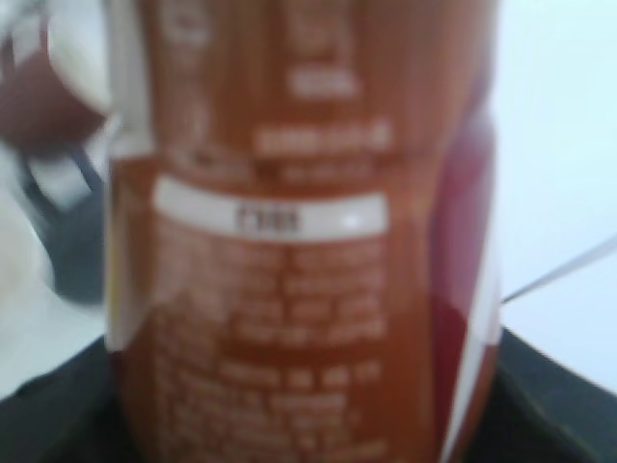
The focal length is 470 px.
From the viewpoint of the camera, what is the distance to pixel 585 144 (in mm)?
421

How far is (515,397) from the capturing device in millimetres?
69

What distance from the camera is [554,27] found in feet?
1.416

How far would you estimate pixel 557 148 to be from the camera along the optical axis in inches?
16.63

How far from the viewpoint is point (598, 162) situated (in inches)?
16.43

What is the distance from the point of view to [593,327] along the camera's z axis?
1.348 ft

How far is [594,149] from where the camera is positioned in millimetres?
419

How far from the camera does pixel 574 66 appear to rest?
0.427 metres

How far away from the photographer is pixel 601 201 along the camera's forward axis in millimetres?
415
